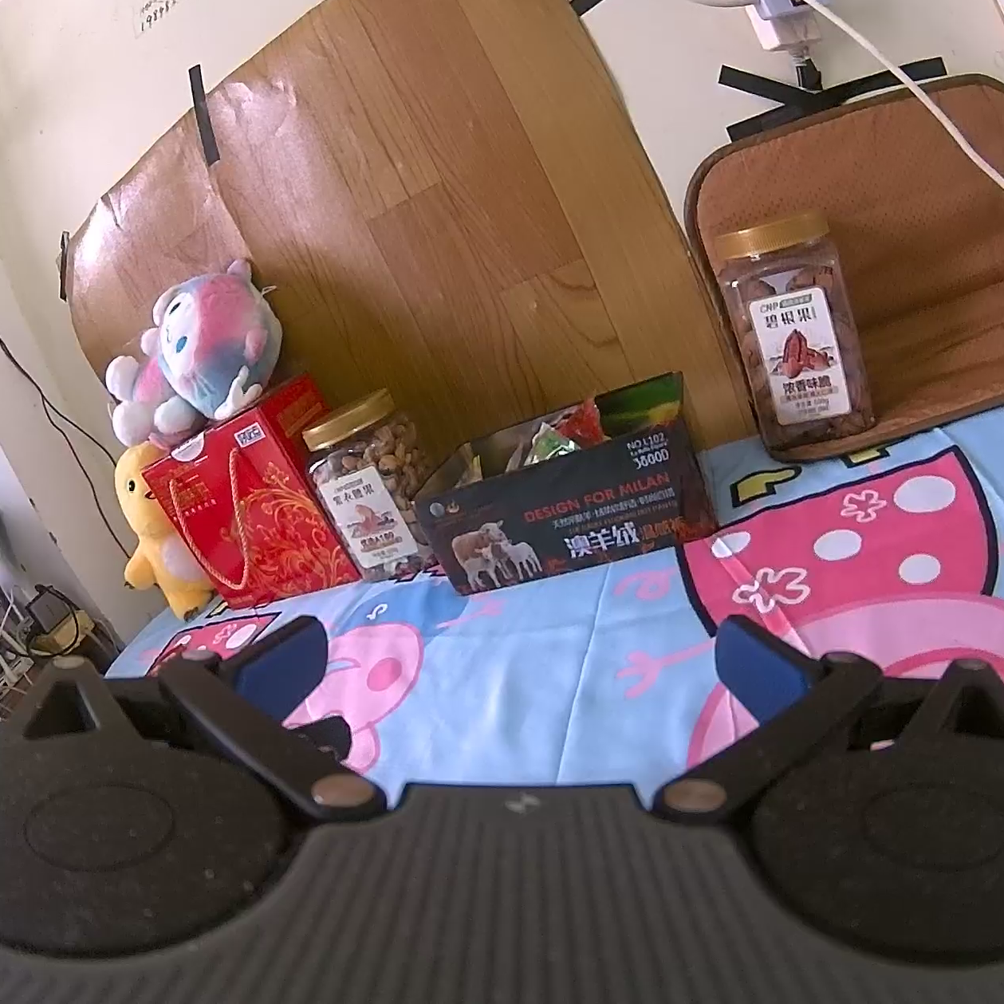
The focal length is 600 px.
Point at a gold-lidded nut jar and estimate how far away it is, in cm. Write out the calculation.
Pixel: (368, 469)
Endpoints: (340, 408), (418, 569)
Apparent size = √((418 − 340)² + (569 − 408)²) = 179 px
Actual size ≈ 15.6 cm
Depth = focal length × actual size ÷ apparent size = 600 × 15.6 ÷ 179 = 52.3 cm
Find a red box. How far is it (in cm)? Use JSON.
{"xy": [235, 494], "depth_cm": 50.9}
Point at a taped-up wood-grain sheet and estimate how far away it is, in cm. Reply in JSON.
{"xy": [435, 174], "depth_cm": 48.3}
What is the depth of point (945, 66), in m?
0.323
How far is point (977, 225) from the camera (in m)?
0.372
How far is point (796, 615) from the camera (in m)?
0.270
